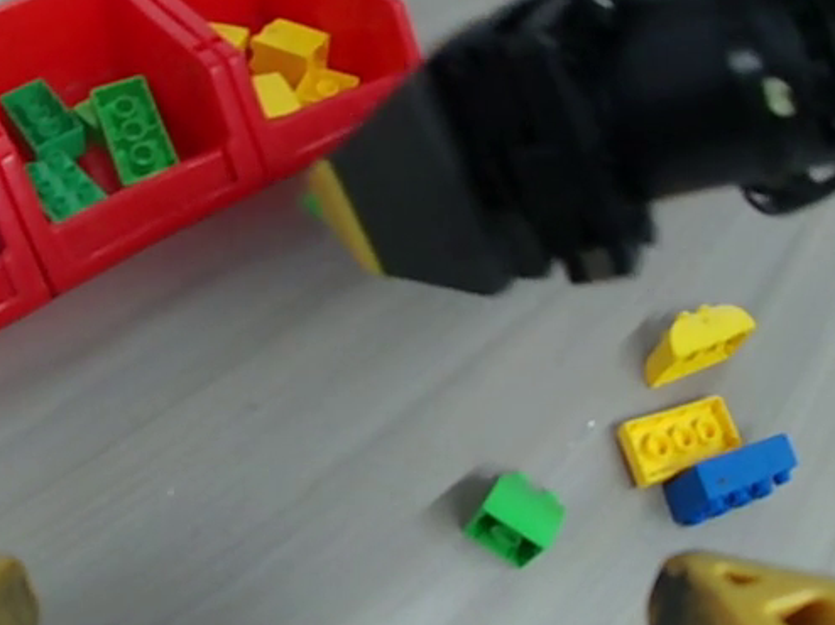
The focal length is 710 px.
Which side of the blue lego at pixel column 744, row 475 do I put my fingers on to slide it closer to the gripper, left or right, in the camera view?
right
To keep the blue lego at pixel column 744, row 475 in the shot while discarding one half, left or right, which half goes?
left
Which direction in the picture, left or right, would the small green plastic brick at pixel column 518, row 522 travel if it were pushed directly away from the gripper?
right
